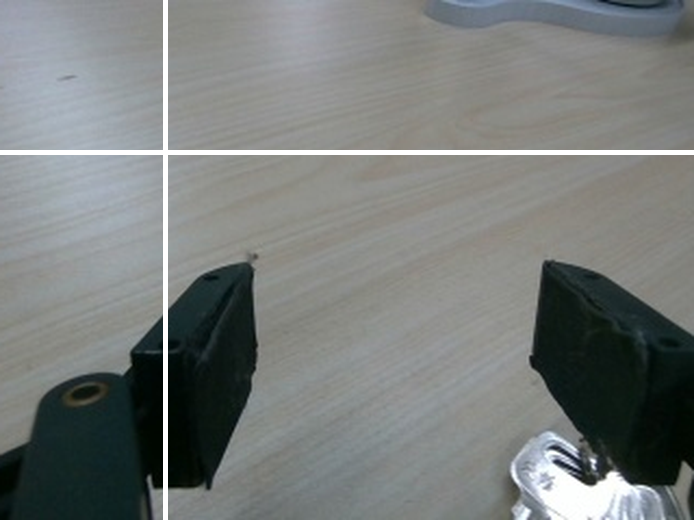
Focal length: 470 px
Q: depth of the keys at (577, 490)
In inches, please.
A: 4.8
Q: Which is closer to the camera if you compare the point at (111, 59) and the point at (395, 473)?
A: point at (395, 473)
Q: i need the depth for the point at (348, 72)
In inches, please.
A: 11.7
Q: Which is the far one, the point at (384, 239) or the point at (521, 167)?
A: point at (521, 167)
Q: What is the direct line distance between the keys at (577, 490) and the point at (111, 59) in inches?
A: 12.1
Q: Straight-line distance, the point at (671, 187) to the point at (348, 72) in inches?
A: 7.7
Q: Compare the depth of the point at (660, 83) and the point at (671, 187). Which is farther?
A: point at (660, 83)
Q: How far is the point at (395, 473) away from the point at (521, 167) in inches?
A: 6.8
